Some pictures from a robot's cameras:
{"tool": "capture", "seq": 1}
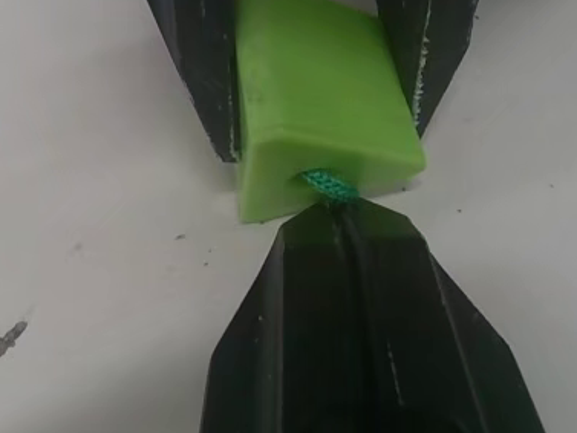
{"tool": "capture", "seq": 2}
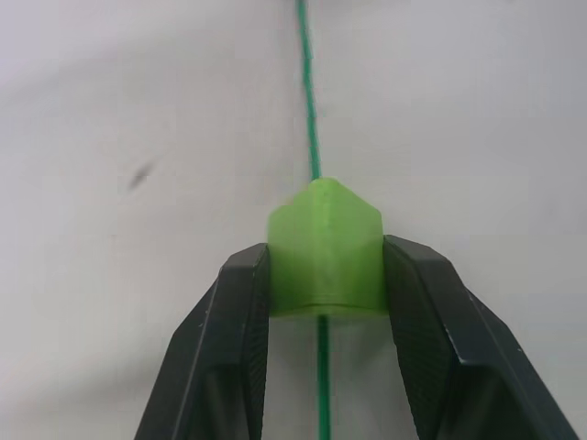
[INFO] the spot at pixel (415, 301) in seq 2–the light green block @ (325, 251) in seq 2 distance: 2.2 centimeters
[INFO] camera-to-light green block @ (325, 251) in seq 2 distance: 8.1 centimeters
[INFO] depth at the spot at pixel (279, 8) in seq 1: 8.8 centimeters
